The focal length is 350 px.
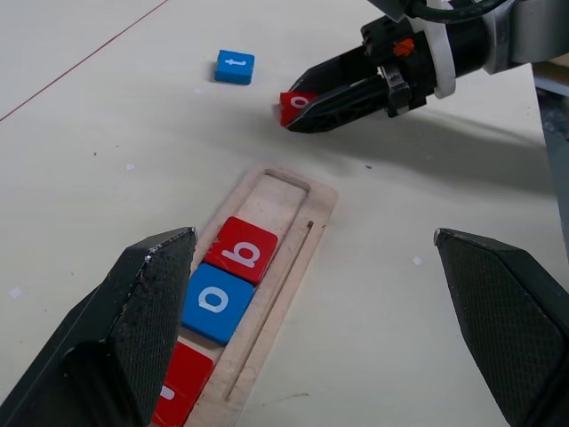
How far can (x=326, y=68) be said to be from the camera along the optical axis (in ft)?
0.873

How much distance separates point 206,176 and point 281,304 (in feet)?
0.306

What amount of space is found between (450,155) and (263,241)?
16.3 centimetres

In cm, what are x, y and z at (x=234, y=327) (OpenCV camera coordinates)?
(-2.3, 5.3, 16.4)

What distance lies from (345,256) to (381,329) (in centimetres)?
4.4

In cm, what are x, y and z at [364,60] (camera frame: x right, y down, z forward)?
(5.9, -11.3, 25.5)

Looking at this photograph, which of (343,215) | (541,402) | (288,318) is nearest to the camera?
(541,402)

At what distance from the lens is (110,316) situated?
6.0cm

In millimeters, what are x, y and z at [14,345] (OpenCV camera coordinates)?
(-116, 56, 149)

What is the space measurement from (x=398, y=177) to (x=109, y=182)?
7.24 inches

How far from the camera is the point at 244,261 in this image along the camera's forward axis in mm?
183

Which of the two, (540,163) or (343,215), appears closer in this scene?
(343,215)

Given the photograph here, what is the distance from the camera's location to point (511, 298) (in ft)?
0.227

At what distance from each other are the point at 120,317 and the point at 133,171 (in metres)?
0.168

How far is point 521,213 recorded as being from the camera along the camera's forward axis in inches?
9.33

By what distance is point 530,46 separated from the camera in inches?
8.49

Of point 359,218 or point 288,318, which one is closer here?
point 288,318

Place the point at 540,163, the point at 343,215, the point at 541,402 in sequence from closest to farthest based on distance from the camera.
the point at 541,402, the point at 343,215, the point at 540,163

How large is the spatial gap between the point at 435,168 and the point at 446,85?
57mm

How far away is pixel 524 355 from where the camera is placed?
2.58 inches

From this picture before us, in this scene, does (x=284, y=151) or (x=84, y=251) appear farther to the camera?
(x=284, y=151)

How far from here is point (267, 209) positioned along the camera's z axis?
21.0 centimetres

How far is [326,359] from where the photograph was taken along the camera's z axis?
166 millimetres
